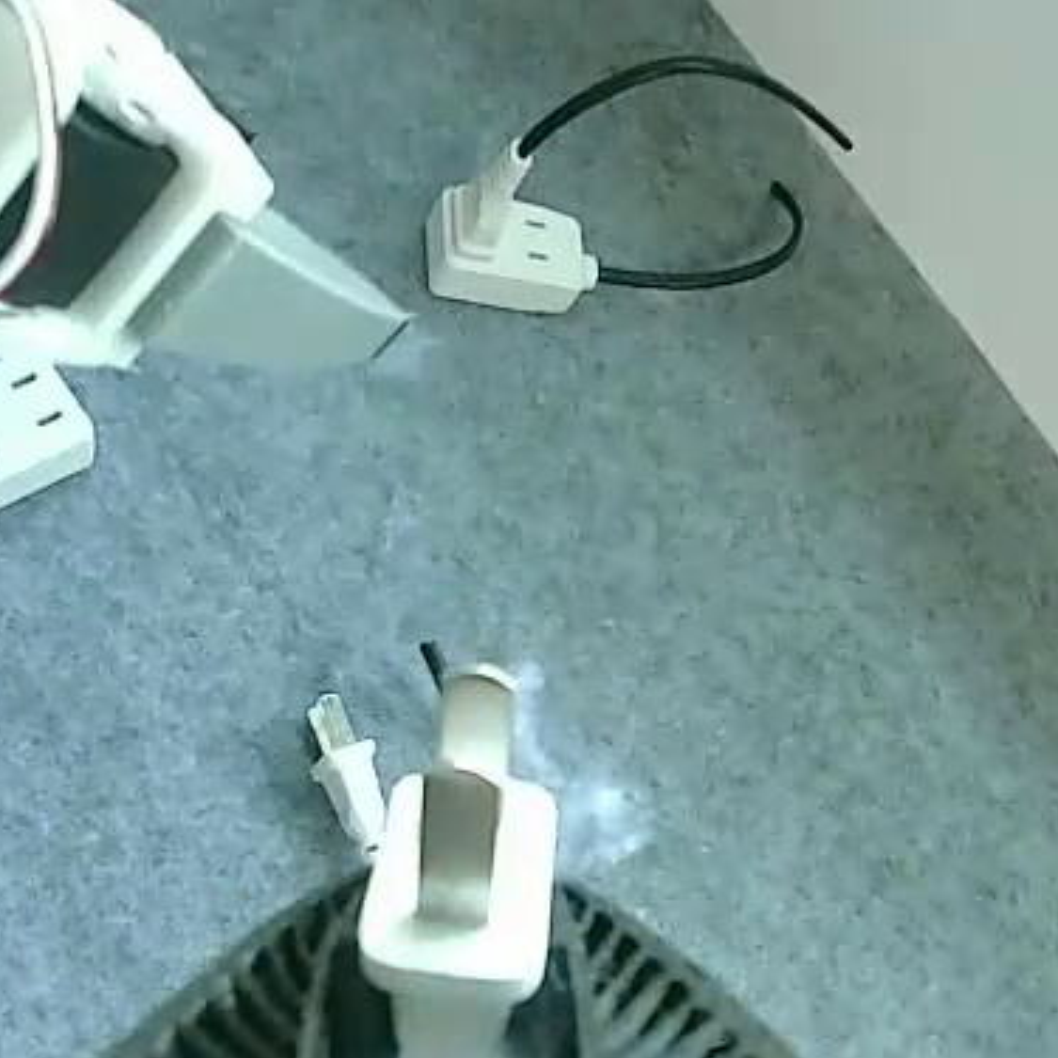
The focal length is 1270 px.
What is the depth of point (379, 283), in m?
0.399
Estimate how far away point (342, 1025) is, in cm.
11.1
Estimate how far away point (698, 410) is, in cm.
43.9
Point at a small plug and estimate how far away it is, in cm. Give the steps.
Location: (342, 771)
Opposite edges: (330, 694), (358, 846)
Size in pixels = √((358 − 330)² + (846 − 694)²) = 155 px
Actual size ≈ 4.3 cm
Distance = focal length × actual size / size in pixels = 1270 × 4.3 / 155 = 35.2 cm
